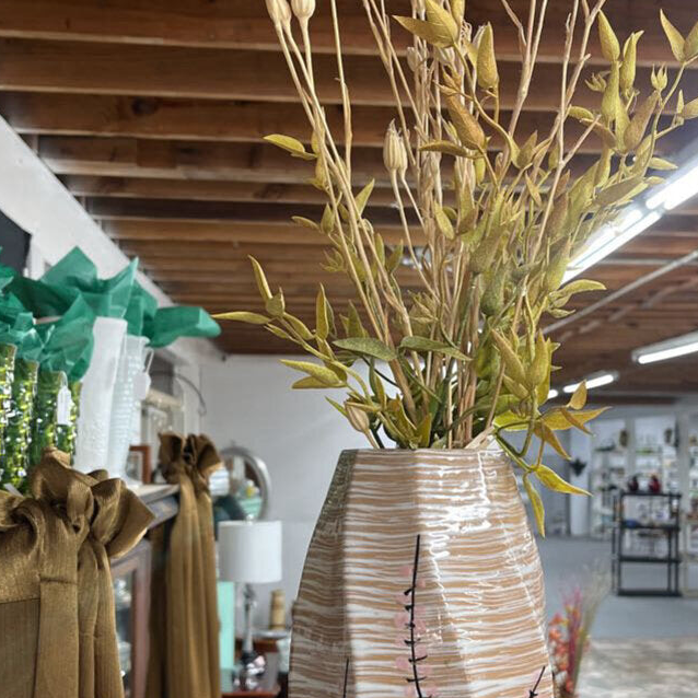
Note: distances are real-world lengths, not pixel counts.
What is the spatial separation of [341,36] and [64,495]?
2.09 meters

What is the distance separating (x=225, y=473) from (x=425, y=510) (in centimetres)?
623

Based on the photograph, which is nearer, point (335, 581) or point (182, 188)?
point (335, 581)

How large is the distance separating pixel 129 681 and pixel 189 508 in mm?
370

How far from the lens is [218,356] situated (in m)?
10.2

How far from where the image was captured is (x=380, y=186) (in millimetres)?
4327

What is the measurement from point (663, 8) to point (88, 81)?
1722 millimetres

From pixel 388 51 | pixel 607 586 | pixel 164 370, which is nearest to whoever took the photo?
pixel 388 51

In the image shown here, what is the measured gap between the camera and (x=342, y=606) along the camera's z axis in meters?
0.80

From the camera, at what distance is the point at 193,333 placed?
6.25 ft

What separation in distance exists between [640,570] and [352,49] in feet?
55.3

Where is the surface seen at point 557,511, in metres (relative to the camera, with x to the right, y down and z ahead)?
(5.12, 3.99, 25.44)

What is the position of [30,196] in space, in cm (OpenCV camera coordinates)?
(-108, -52, 364)

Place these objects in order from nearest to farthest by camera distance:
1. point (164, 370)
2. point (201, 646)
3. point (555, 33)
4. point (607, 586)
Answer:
point (201, 646), point (555, 33), point (607, 586), point (164, 370)

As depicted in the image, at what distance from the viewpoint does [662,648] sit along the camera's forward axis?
1044cm

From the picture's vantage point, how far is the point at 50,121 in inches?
140

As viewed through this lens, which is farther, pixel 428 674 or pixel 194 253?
pixel 194 253

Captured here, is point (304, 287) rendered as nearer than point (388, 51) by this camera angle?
No

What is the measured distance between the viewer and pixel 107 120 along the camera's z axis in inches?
142

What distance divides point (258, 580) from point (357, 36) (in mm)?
3267

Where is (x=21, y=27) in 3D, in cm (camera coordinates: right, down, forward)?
(-85, -83, 280)

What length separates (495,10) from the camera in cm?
293

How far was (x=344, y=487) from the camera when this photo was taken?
86 centimetres
